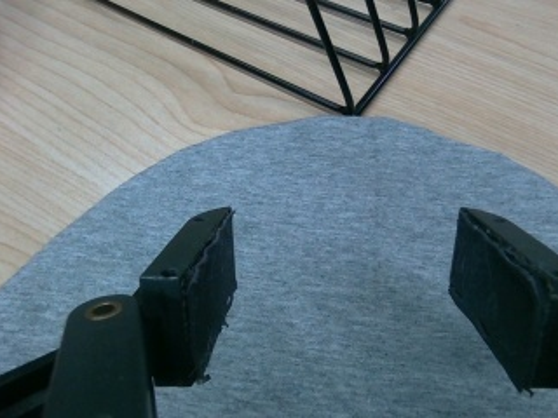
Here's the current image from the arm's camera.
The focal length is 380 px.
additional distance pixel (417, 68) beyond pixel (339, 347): 0.062 m
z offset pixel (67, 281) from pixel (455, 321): 0.020 m
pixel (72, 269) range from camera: 0.137 m
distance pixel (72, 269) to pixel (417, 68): 0.171 m
